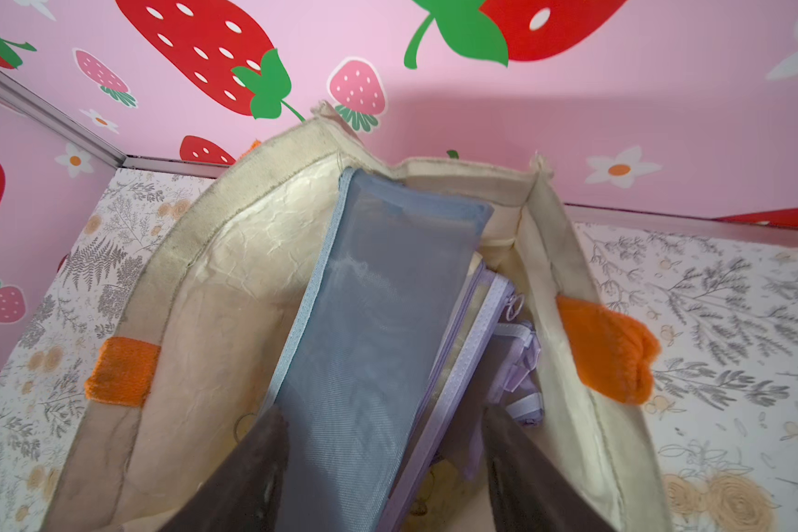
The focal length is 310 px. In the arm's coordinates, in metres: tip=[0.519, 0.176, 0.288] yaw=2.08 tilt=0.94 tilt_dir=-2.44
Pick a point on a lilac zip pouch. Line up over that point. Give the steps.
Lilac zip pouch: at (486, 322)
Going straight down, the gripper lands at: (415, 421)
Gap right in the image ~ 0.042 m
Gap up in the image ~ 0.059 m
Image right, in the arm's axes = (cos(yaw), sin(yaw)) = (cos(2.08), sin(2.08)) = (-0.487, 0.873)
Image up, in the arm's axes = (-sin(yaw), cos(yaw)) = (-0.873, -0.487)
Move = gap right * image right + gap up * image up = 0.042 * (-0.487, 0.873) + 0.059 * (-0.873, -0.487) = (-0.072, 0.008) m
Goal = tip + move = (0.519, 0.176) + (-0.072, 0.008) = (0.447, 0.184) m
Length of the move = sqrt((-0.072)**2 + 0.008**2) = 0.072 m
Lined up already (within 0.02 m)? 0.072 >= 0.02, so no
